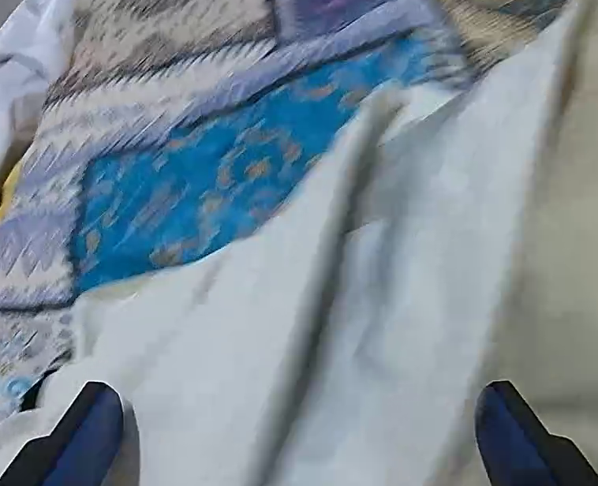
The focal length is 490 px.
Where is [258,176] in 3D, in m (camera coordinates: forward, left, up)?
(0.294, 0.025, 0.041)

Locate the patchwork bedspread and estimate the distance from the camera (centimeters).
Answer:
[203,160], 30.6 centimeters

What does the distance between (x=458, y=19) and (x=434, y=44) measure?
0.98 inches

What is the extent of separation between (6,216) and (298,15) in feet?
0.977

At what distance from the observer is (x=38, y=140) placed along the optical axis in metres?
0.377

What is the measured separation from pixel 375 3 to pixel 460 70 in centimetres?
11.4

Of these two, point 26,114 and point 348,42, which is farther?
point 26,114

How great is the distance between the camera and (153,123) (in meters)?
0.345

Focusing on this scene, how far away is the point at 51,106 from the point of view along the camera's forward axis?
400 millimetres

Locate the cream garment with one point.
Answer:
(534, 263)

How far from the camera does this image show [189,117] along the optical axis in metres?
0.328

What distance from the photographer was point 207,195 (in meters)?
0.295

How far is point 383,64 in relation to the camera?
0.280m

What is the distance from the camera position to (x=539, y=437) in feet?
0.255

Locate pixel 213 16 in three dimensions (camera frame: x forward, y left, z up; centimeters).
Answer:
(41.7, 8.0, 21.4)

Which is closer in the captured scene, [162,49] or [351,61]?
[351,61]

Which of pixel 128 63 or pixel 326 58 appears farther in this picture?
pixel 128 63

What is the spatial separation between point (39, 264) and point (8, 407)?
0.339ft

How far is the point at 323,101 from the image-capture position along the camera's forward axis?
28.7cm
